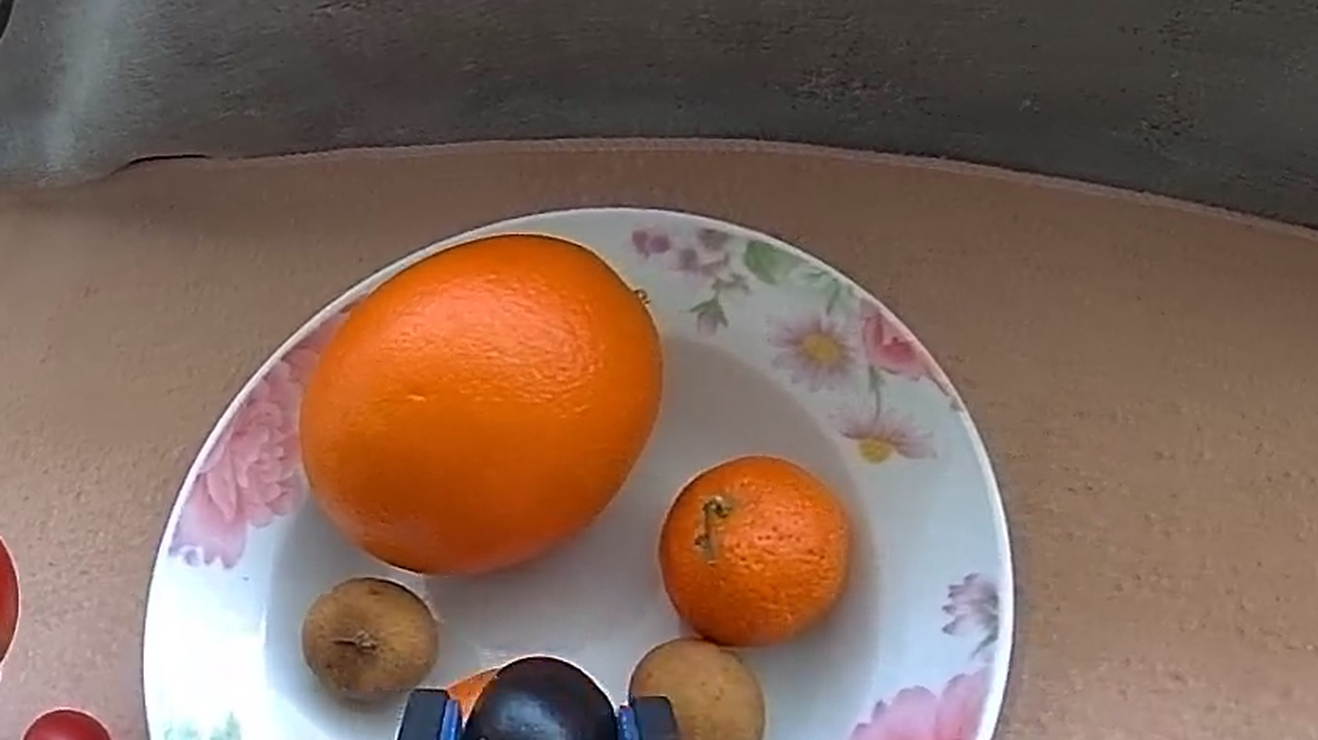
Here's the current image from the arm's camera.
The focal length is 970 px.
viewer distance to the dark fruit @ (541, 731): 11.4cm
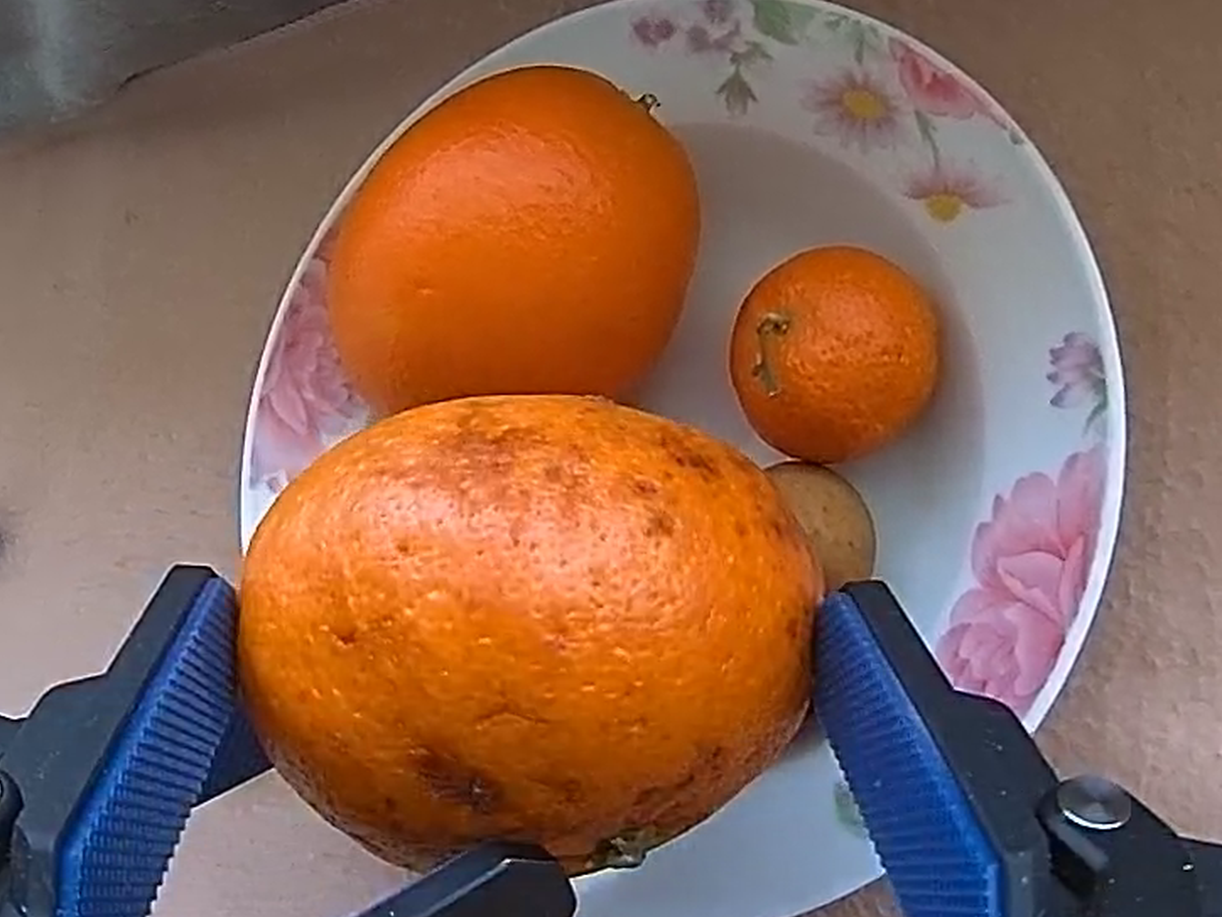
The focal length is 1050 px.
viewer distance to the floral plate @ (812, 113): 19.0cm
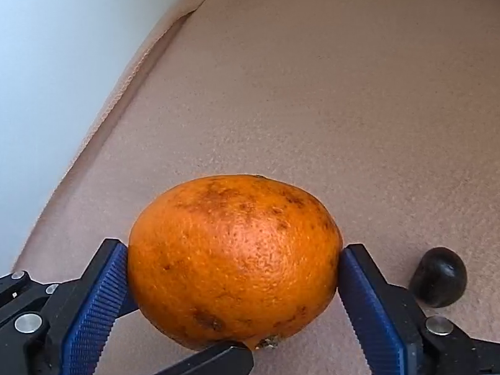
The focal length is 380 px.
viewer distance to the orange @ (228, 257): 9.7cm
